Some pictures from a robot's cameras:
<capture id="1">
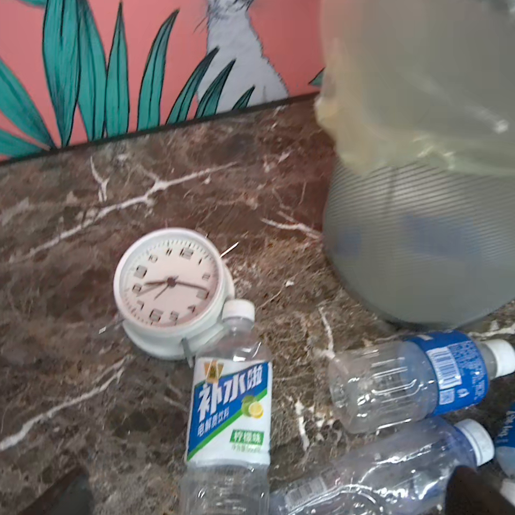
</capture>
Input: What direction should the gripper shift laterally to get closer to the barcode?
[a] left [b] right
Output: b
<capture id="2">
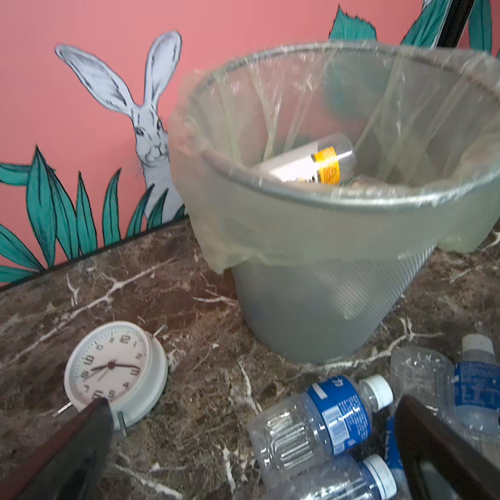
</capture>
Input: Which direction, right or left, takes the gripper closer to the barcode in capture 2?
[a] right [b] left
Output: a
